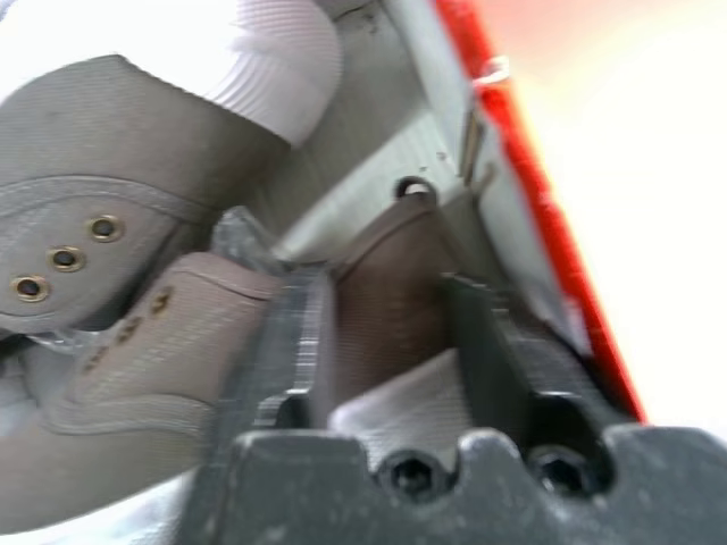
For this image, is the spot at (423, 437) less than 20 centimetres away from the camera? Write 1 for yes and 0 for no.
1

Estimate how far from the lens the spot at (377, 355) is. A rough figure will do. Don't use digits.
ten centimetres

What's the camera's distance to the spot at (159, 291)? A rough figure will do. Don't use digits.
eleven centimetres

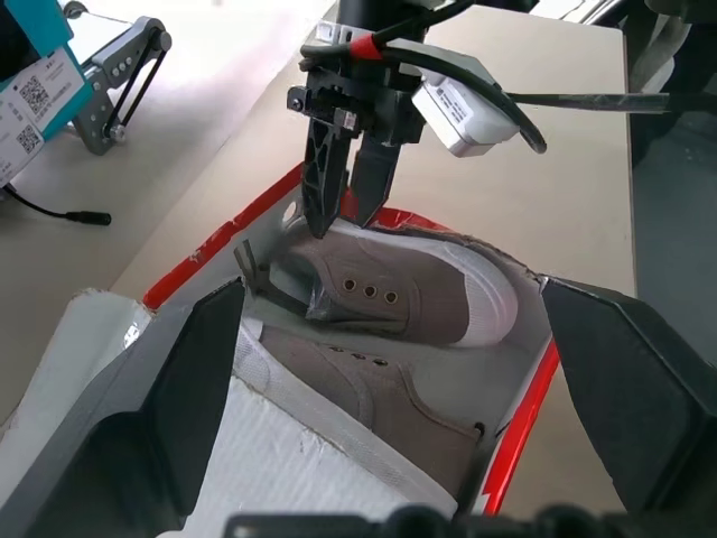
For this image, is the spot at (110, 194) less than 90 centimetres away from the camera? Write 1 for yes and 0 for no.
1

Estimate how far from the lens the spot at (366, 120) is. A rough figure will do. Don't use digits.
twenty-three centimetres

What's the camera's distance to the spot at (157, 33)? A rough figure will do. Don't use digits.
forty centimetres

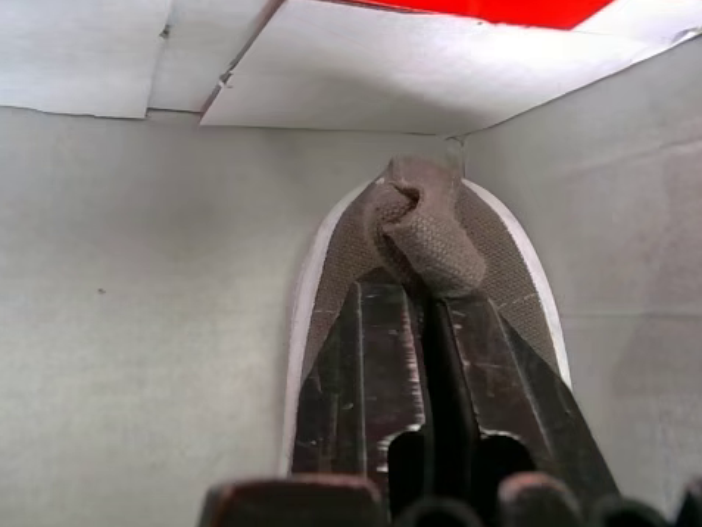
For this image, is the spot at (127, 171) less than 20 centimetres away from the camera? Write 1 for yes and 0 for no.
1

Estimate how far from the lens the spot at (443, 34) is. A rough figure will do. Don't use digits.
twelve centimetres

What's the camera's distance to the spot at (284, 147)? A rough figure will do. Don't use digits.
seventeen centimetres

